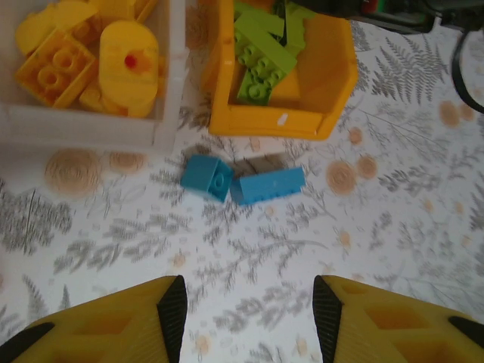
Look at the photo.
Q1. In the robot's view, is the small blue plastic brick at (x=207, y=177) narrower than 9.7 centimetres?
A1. Yes.

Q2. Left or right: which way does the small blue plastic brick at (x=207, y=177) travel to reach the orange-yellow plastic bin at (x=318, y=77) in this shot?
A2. right

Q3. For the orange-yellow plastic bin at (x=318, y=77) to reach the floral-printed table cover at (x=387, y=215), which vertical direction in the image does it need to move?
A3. down

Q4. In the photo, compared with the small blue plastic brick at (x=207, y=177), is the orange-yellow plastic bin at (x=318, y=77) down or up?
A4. up

